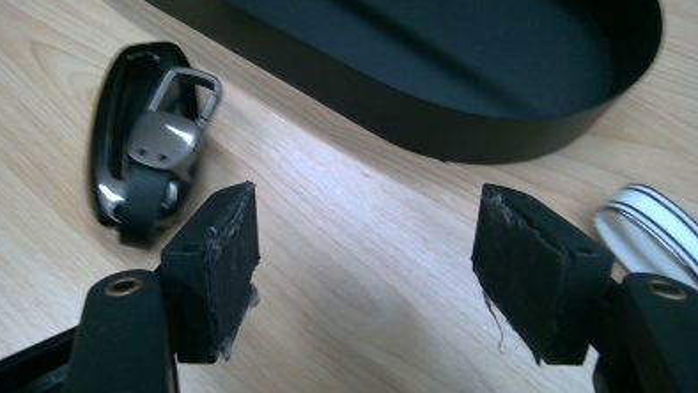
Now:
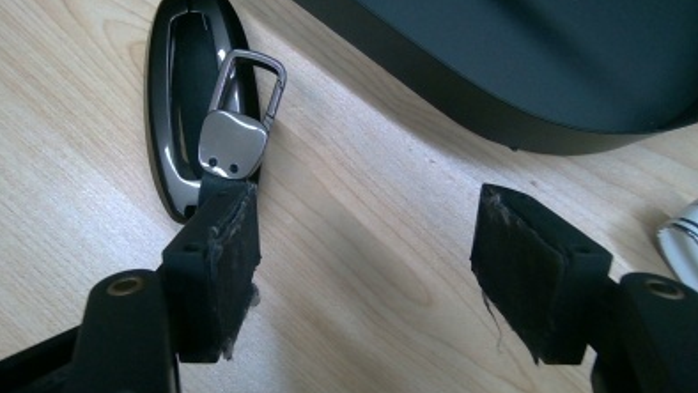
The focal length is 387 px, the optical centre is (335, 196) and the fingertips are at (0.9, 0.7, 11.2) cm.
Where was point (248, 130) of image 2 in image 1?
[181, 125]
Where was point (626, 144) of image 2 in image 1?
[548, 153]
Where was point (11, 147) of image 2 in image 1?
out of view
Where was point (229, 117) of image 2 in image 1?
[163, 115]
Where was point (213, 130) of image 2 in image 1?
[145, 125]
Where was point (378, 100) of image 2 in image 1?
[313, 125]
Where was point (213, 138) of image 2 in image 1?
[144, 132]
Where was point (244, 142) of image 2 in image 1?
[176, 135]
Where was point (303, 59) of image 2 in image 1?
[245, 96]
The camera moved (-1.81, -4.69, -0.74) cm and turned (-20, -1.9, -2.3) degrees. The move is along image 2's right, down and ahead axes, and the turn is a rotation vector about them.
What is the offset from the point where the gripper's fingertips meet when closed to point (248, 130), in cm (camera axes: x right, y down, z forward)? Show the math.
Same point in image 1: (181, 125)
Lens distortion: small
With the camera's turn undone = (181, 125) rotated by (20, 1.9, 2.3) degrees = (181, -36)
Disparity in y = -36 - 130 = -166 px
Pixels from centre = -36 - 196 = -232 px
Depth = (focal length * move down - pixels from centre * move ahead) / disparity = (387 * (-4.69) - (-232) * (-0.74)) / (-166) = (-1815.03 - 171.68) / (-166) = -1986.71 / (-166) = 12.0 cm
Right of the camera = (x - centre x) * depth / focal length = (248 - 335) * 12.0 / 387 = -2.7 cm
Down from the camera = (y - centre y) * depth / focal length = (130 - 196) * 12.0 / 387 = -2.0 cm
From the fingertips = (right, down, depth) - fingertips = (-2.7, -2.0, 12.0) - (0.9, 0.7, 11.2) = (-3.6, -2.7, 0.8) cm
Would the fingertips close on that exact spot? no
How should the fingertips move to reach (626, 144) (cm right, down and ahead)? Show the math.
Same point in image 1: (548, 153)
Lens distortion: small
With the camera's turn undone = (548, 153) rotated by (20, 1.9, 2.3) degrees = (594, 12)
Disparity in y = 12 - 144 = -132 px
Pixels from centre = 12 - 196 = -184 px
Depth = (focal length * move down - pixels from centre * move ahead) / disparity = (387 * (-4.69) - (-184) * (-0.74)) / (-132) = (-1815.03 - 136.16) / (-132) = -1951.19 / (-132) = 14.8 cm
Right of the camera = (x - centre x) * depth / focal length = (626 - 335) * 14.8 / 387 = 11.1 cm
Down from the camera = (y - centre y) * depth / focal length = (144 - 196) * 14.8 / 387 = -2.0 cm
From the fingertips = (right, down, depth) - fingertips = (11.1, -2.0, 14.8) - (0.9, 0.7, 11.2) = (10.2, -2.7, 3.6) cm
Would the fingertips close on that exact spot? no
